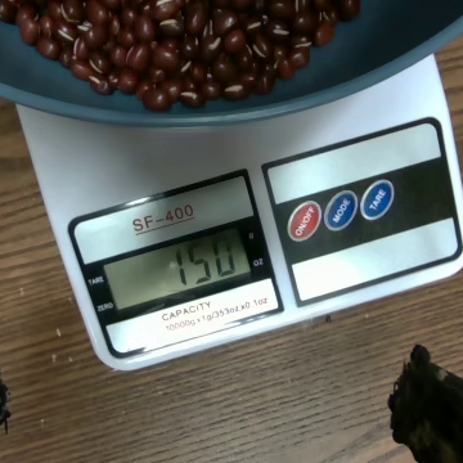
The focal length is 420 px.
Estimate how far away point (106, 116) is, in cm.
7.0
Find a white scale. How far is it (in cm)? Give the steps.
Position in the image: (237, 229)
Endpoints: (58, 242), (454, 144)
Apparent size = sqrt((454 - 58)^2 + (242 - 144)^2) = 408 px
Real size ≈ 15.1 cm
Distance from the camera = focal length * real size / apparent size = 420 * 15.1 / 408 = 15.5 cm
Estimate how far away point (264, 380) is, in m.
0.18
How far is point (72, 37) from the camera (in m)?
0.12
